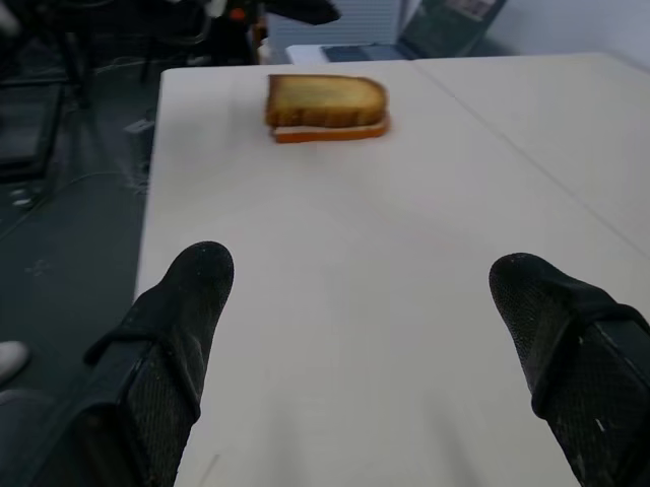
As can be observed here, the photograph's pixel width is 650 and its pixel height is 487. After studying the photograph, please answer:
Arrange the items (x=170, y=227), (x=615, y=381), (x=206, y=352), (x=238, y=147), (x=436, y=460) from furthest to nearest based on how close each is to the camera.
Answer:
(x=238, y=147) > (x=170, y=227) > (x=436, y=460) > (x=206, y=352) > (x=615, y=381)

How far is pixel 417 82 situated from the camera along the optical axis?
0.557 meters

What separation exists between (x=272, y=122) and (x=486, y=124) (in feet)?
0.835

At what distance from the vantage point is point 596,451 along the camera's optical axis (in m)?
0.066

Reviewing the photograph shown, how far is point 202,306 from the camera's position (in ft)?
0.276

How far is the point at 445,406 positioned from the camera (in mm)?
206

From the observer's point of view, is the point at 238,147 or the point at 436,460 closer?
the point at 436,460

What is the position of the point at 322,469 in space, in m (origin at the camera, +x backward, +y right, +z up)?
(-0.187, 0.001, -0.106)

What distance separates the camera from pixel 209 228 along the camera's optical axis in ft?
1.026

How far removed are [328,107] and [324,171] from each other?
90 mm

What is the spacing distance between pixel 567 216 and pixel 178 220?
0.330 metres

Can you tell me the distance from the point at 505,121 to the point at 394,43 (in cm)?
85.9

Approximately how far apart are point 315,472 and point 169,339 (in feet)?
0.499

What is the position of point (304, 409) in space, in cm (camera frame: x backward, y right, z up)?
(-20.8, -0.9, -8.6)

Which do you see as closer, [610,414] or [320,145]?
[610,414]

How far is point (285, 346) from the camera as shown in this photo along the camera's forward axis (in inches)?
9.23

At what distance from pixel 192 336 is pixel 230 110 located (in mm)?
431

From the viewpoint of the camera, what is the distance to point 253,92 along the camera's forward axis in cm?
49.8

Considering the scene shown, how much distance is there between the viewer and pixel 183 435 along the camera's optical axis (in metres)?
0.074

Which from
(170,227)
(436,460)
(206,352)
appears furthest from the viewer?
(170,227)

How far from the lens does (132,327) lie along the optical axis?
0.067 metres

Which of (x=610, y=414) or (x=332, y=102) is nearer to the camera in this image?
(x=610, y=414)

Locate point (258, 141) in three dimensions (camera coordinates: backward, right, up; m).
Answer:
(-0.415, -0.065, 0.108)
